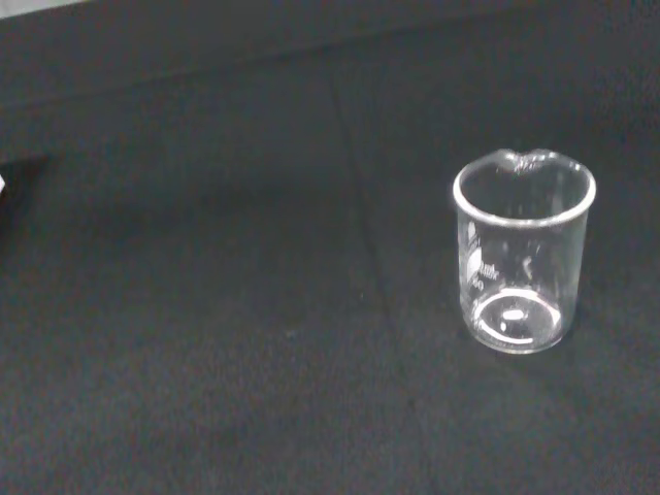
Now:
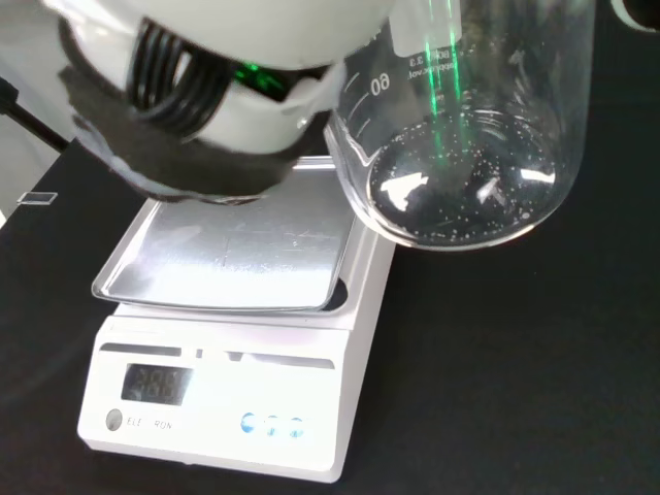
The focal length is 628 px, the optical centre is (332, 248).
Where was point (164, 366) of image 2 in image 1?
out of view
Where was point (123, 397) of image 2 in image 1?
out of view
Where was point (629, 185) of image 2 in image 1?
[250, 117]
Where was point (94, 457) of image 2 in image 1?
out of view
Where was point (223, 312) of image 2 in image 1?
out of view
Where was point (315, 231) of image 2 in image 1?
out of view
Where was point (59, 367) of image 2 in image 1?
out of view
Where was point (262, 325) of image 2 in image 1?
out of view
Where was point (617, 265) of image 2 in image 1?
[229, 181]
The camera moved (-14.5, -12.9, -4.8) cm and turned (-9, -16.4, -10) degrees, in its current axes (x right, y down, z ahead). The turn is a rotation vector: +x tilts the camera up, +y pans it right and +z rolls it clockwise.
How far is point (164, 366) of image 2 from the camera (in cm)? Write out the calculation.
Same point in image 1: out of view, so can't triangulate
Depth ≈ 43.3 cm
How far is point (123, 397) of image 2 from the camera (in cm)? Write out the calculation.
Same point in image 1: out of view, so can't triangulate
Depth ≈ 43.5 cm
